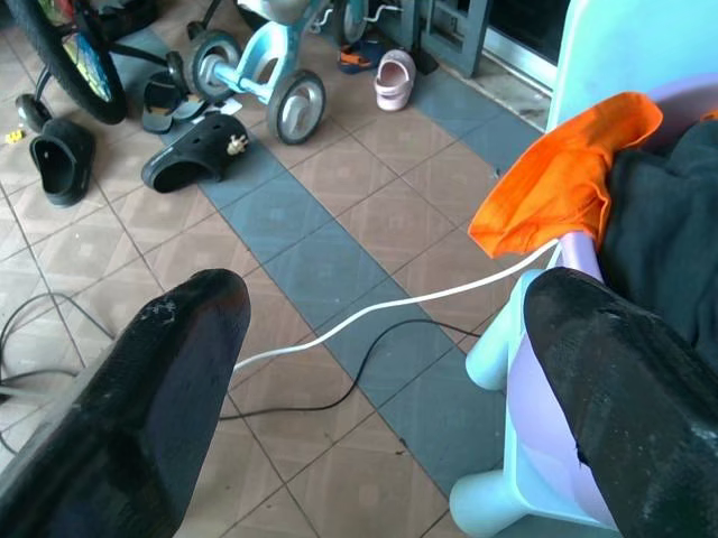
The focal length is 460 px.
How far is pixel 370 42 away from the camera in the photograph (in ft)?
4.09

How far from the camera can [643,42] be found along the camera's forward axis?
32.8cm

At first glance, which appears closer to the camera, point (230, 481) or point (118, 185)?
point (230, 481)

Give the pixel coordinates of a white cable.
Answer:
[368,309]

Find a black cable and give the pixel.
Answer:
(341,400)

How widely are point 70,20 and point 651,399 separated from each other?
1353mm

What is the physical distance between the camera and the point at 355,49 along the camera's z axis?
1241 millimetres

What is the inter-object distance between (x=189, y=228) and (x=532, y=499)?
875 millimetres

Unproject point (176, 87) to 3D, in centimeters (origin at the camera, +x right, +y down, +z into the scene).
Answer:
(-48.9, -47.1, 118.8)

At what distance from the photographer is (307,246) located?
1.00 metres

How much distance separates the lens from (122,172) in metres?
1.12

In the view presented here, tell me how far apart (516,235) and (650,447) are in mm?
219

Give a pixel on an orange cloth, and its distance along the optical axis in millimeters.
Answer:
(562, 179), 256 millimeters

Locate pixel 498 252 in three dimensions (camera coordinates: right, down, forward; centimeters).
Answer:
(8.5, -0.9, 28.6)

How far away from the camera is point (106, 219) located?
3.465 ft

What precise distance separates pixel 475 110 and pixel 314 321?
0.68 metres

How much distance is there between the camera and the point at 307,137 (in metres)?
1.13

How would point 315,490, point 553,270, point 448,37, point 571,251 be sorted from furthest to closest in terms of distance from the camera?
point 448,37 > point 315,490 > point 571,251 > point 553,270

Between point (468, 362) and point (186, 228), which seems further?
point (186, 228)

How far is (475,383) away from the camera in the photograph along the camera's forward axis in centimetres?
83.5
